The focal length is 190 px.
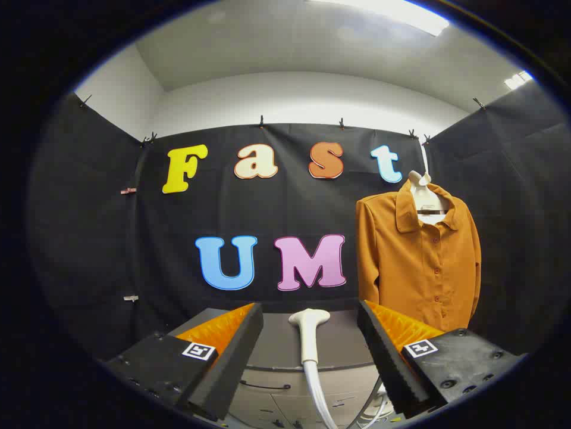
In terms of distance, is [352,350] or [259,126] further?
[259,126]

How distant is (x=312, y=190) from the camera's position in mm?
1020

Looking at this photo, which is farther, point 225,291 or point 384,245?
point 225,291

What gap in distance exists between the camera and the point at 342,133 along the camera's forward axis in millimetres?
1113

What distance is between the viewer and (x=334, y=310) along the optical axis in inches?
34.34

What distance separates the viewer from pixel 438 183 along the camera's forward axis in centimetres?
104.0

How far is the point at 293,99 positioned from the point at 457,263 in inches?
57.60

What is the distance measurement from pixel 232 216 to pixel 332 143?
2.478 ft

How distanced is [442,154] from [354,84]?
3.332 feet

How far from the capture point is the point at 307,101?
46.84 inches

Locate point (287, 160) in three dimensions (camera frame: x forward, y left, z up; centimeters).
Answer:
(103.7, -0.6, 34.0)

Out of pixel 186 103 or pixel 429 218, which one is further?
pixel 186 103

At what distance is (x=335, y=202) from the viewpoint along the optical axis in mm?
1015

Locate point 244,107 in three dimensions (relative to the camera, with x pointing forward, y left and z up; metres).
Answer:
(1.160, 0.317, 0.858)

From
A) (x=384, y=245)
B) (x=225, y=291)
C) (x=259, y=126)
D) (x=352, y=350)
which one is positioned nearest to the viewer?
(x=352, y=350)

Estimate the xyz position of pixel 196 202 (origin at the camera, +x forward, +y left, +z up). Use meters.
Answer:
(0.975, 0.482, 0.078)

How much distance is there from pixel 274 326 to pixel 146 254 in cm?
90.4

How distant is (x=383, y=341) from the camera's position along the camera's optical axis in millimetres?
72

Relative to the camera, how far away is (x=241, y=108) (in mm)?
1159

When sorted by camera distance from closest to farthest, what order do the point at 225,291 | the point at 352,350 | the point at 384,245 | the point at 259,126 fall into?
the point at 352,350, the point at 384,245, the point at 225,291, the point at 259,126

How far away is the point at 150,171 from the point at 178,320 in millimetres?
1040

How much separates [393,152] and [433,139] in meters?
0.429

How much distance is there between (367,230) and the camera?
1.518ft
